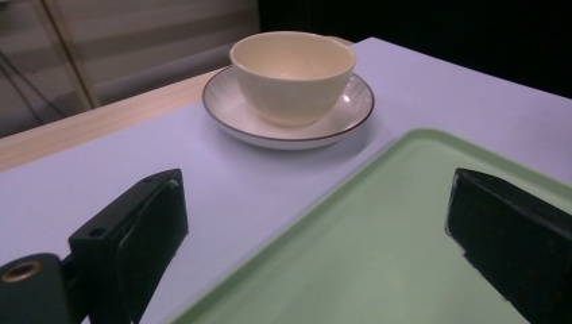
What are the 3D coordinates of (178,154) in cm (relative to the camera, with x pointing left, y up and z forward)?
(10.2, 0.7, 27.7)

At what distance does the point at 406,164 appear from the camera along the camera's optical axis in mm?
272

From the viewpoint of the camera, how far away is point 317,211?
21.8 centimetres

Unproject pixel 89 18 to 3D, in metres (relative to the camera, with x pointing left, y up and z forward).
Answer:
(0.792, 0.580, 1.169)

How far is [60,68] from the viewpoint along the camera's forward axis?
1.164m

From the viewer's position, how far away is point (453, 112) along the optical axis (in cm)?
35.0

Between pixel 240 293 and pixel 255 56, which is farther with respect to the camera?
pixel 255 56

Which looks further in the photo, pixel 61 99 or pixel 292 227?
pixel 61 99

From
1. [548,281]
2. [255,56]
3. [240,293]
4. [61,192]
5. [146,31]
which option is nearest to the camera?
[548,281]

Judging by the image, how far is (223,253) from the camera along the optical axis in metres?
0.202

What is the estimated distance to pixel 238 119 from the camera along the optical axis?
1.036ft

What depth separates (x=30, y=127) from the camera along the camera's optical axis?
46.18 inches

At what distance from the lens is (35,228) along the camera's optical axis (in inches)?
8.29

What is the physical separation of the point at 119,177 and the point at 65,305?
0.764 feet

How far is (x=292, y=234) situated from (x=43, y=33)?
1372 millimetres

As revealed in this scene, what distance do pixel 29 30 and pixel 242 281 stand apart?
1365 mm

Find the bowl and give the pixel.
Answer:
(292, 76)

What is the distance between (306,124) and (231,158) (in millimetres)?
83
